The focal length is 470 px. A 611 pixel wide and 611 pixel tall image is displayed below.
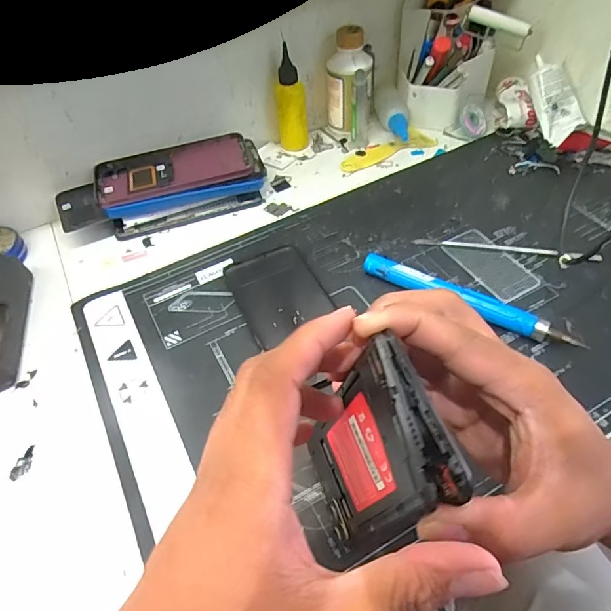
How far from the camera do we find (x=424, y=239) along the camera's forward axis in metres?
0.478

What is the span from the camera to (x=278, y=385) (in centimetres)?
18.3

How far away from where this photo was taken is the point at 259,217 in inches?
20.71

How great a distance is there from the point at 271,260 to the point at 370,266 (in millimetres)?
100

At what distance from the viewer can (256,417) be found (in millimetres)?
177

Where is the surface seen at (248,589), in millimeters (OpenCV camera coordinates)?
(-18, 91, 152)

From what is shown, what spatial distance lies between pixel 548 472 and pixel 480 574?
6.6cm

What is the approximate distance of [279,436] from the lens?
0.579ft

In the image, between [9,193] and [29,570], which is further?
[9,193]

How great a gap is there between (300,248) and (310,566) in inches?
13.73

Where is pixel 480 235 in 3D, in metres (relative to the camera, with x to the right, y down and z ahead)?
(0.176, -0.071, 0.475)

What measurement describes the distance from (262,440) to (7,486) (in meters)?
0.274

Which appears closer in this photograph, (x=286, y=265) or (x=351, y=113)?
(x=286, y=265)

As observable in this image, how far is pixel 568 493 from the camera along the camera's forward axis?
7.68 inches

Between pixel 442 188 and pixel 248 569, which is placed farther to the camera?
pixel 442 188

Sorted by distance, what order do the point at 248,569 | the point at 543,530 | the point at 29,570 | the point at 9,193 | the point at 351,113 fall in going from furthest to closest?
1. the point at 351,113
2. the point at 9,193
3. the point at 29,570
4. the point at 543,530
5. the point at 248,569

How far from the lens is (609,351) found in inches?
14.87

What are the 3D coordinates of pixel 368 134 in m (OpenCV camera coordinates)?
(0.082, -0.222, 0.613)

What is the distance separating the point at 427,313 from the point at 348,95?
43.8 cm

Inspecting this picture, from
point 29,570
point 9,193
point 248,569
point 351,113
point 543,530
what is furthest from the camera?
point 351,113

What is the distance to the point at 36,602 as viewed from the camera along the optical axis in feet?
0.852

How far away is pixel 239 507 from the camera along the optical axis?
164 mm

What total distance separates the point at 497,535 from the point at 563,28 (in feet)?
1.948
